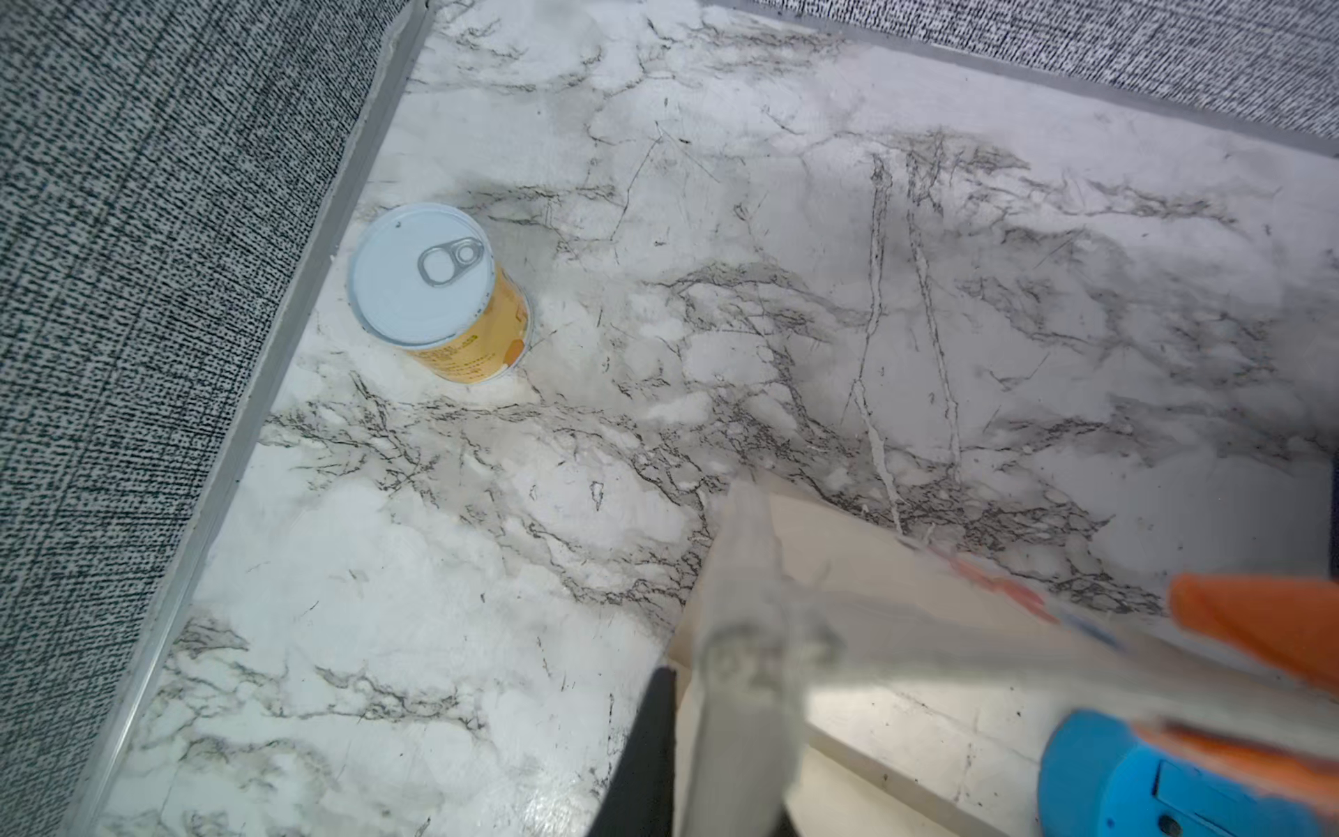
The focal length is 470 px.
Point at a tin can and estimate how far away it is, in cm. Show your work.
Pixel: (434, 294)
Endpoints: (408, 352), (482, 231)
Apparent size = √((482 − 408)² + (352 − 231)²) = 142 px
Actual size ≈ 6.8 cm
Distance from the camera = focal length × actual size ÷ apparent size = 470 × 6.8 ÷ 142 = 22.5 cm
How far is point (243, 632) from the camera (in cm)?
26.0
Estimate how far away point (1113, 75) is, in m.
0.331
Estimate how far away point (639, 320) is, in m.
0.294
